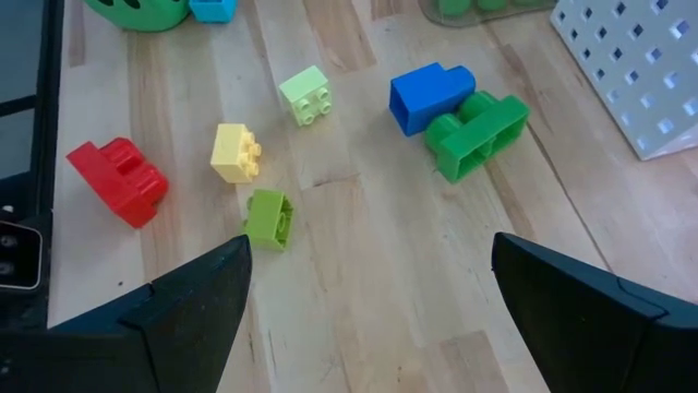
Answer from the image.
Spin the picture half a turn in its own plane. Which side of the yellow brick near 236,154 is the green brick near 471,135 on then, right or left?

Left.

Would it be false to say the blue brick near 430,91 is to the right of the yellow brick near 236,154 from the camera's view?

No.

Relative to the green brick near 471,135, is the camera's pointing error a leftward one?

Yes.

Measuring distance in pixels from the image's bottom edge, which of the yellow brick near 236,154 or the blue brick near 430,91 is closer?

The yellow brick.

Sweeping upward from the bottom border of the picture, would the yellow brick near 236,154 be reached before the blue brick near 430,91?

Yes.

